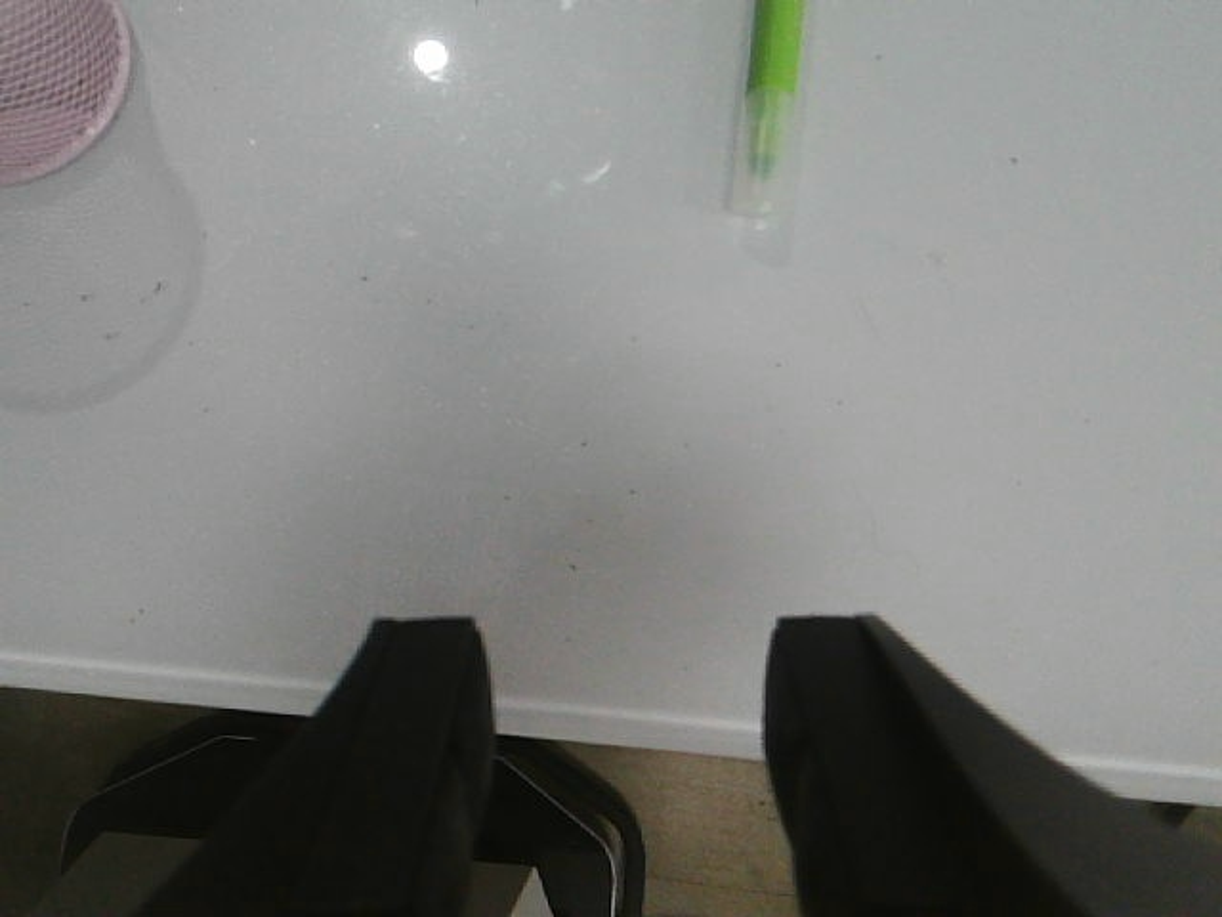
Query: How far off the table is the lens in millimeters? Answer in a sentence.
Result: The camera is at 287 mm.
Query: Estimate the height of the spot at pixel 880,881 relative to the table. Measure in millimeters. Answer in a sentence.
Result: It's 208 mm up.
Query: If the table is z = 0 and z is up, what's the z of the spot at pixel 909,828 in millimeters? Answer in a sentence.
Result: It's 203 mm up.
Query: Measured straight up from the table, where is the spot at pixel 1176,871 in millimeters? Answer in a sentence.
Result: Its height is 214 mm.
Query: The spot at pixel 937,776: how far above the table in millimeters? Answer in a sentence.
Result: Its height is 199 mm.
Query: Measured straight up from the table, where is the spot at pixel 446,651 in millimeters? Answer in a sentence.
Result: Its height is 181 mm.
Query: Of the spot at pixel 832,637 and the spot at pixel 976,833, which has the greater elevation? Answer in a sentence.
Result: It's the spot at pixel 976,833.
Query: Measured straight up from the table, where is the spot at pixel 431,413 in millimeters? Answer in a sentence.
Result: It's 0 mm up.
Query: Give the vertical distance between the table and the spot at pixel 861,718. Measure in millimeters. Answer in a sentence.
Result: It's 190 mm up.
